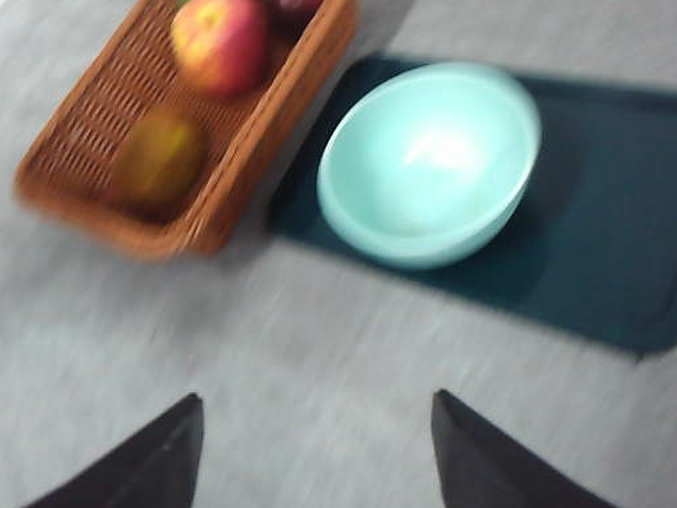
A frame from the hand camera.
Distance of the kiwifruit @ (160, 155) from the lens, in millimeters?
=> 428mm.
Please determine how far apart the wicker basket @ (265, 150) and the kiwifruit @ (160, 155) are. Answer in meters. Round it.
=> 0.08m.
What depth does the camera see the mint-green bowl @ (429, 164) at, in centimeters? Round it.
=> 39cm.
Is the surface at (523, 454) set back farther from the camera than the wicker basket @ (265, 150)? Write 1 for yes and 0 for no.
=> 0
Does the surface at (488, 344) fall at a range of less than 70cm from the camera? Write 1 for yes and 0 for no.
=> 1
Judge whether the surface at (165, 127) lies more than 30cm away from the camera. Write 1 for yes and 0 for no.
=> 1
